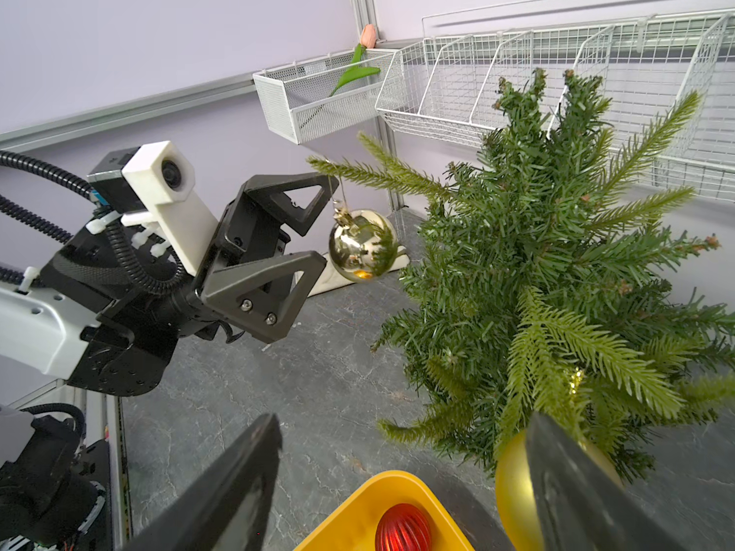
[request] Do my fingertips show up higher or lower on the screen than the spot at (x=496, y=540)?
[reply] The fingertips are higher in the image.
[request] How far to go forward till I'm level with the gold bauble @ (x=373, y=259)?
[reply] Along where the gripper points, the separation between its tips and the gold bauble @ (x=373, y=259) is 0.13 m.
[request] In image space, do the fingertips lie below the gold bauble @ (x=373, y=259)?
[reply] Yes.
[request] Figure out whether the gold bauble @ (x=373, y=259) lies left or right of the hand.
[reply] To bring the tool in line with the gold bauble @ (x=373, y=259), nudge it left.
